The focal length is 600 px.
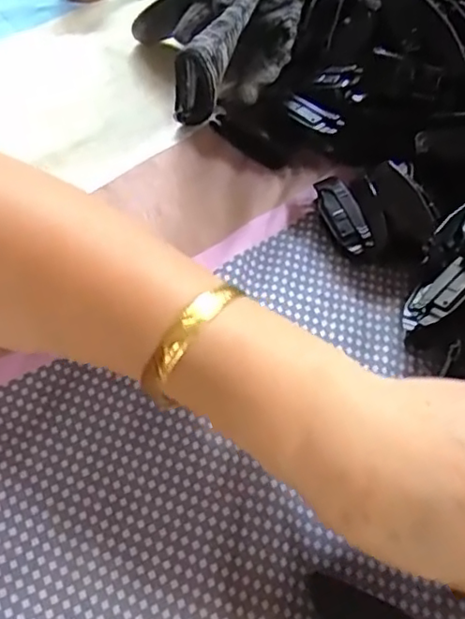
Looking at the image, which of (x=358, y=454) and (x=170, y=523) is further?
(x=170, y=523)

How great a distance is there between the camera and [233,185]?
1.089ft

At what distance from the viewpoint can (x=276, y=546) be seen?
234mm

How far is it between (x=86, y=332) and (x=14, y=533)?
0.285ft

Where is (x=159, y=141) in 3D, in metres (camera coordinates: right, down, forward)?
(-0.042, -0.096, 0.357)

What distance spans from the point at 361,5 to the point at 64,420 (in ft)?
0.850

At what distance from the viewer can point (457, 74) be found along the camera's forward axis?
319 mm

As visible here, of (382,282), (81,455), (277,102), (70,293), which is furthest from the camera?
(277,102)

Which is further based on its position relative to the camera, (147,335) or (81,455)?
(81,455)

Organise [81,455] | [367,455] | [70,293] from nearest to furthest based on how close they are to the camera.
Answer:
[367,455] < [70,293] < [81,455]

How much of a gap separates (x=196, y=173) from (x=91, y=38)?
0.140 m

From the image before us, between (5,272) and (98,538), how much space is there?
0.111 metres

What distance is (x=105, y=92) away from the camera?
0.372 m

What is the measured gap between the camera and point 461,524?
182 mm

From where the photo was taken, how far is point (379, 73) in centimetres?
32.8

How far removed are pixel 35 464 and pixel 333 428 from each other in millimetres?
131

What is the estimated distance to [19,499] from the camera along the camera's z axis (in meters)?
0.243

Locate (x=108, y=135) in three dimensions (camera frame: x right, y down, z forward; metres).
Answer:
(-0.072, -0.101, 0.359)

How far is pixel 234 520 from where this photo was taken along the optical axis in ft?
0.792

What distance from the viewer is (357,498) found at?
0.626 feet

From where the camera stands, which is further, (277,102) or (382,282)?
(277,102)

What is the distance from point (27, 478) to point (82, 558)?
0.041 m

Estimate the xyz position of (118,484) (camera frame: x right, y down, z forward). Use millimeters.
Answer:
(-48, 74, 249)
